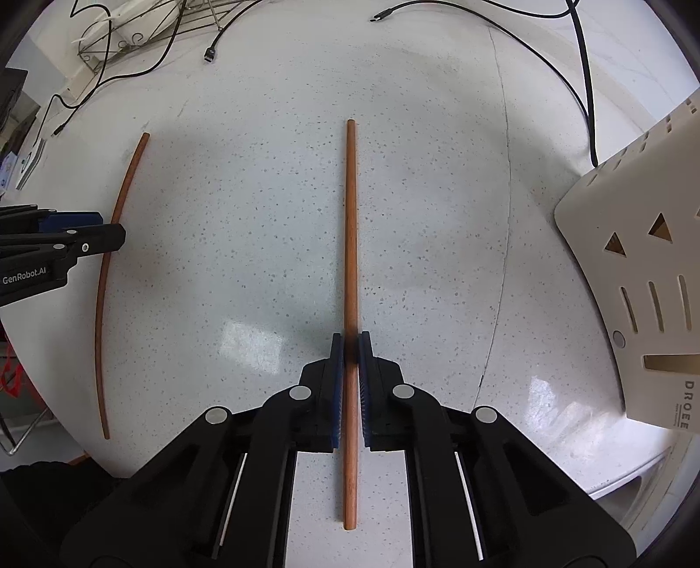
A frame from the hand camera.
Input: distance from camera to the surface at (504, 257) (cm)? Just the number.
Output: 13.6
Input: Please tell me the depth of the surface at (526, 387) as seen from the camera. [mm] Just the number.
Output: 125
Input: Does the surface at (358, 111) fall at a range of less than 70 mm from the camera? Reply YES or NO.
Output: NO.
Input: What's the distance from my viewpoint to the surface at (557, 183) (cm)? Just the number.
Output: 14.4
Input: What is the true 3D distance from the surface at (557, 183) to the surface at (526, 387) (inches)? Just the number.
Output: 5.6
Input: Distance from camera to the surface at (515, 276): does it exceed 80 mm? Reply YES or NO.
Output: YES.
